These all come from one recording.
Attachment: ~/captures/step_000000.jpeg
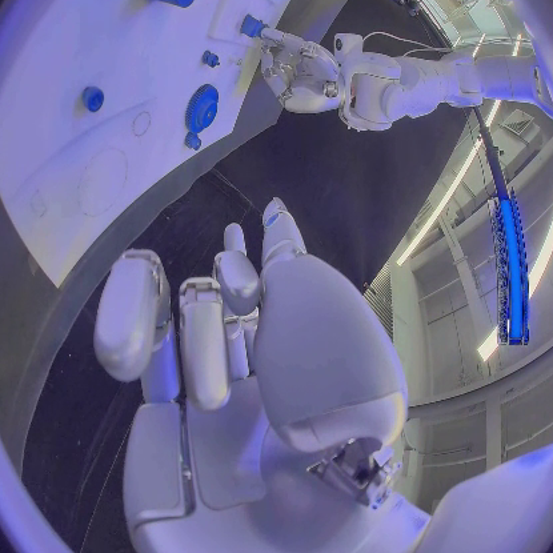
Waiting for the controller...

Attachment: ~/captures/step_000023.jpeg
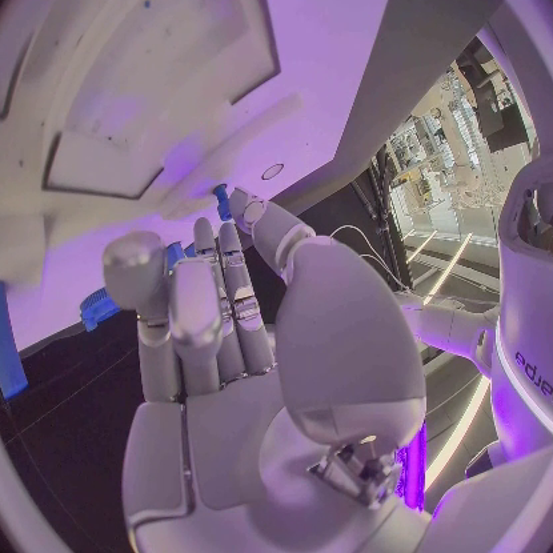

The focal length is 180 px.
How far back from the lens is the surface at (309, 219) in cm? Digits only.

65.2

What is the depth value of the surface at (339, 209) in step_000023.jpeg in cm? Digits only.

64.4

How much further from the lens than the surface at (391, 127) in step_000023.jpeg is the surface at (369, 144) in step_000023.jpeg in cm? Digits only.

4.0

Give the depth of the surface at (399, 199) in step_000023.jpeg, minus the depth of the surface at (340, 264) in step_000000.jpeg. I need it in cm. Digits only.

180.5

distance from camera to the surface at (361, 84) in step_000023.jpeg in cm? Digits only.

8.9

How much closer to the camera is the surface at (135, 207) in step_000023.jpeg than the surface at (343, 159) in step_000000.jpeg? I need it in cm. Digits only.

77.3

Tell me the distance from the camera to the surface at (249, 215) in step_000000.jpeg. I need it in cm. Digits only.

102.4

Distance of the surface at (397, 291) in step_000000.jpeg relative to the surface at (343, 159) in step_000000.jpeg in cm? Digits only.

165.8

